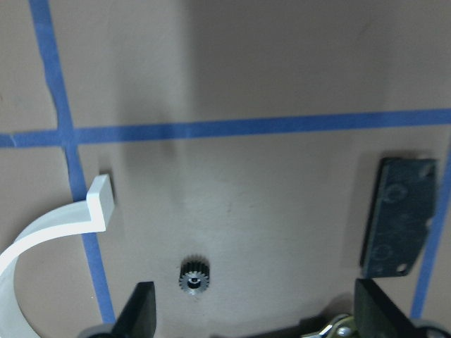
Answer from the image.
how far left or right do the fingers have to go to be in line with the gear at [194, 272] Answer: left 3.5 cm
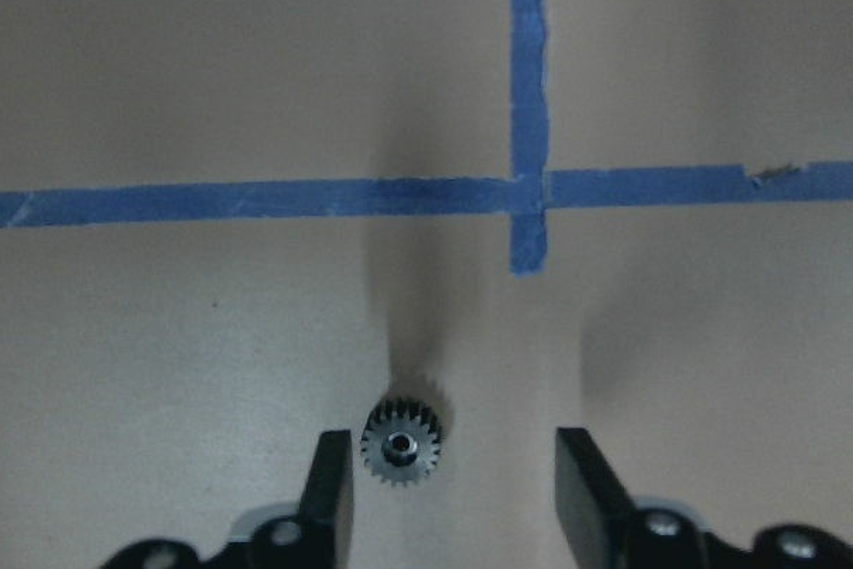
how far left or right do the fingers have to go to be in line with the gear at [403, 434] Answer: left 1.2 cm
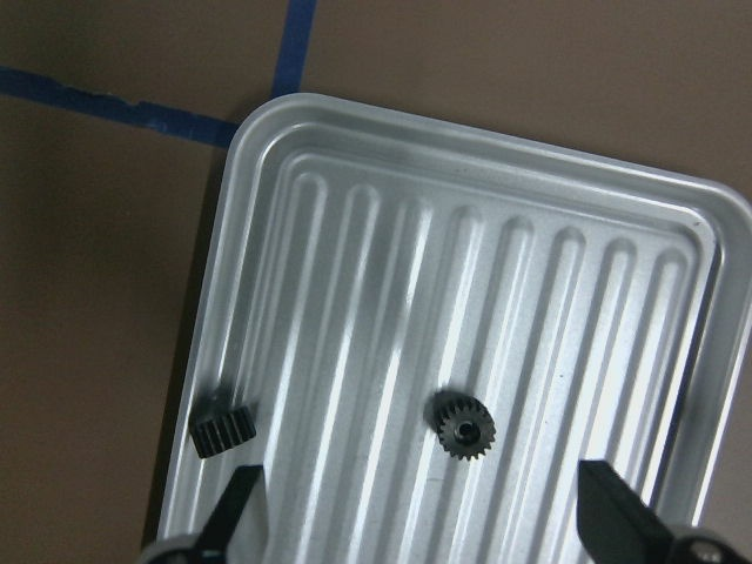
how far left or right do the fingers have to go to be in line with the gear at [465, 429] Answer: right 2.2 cm
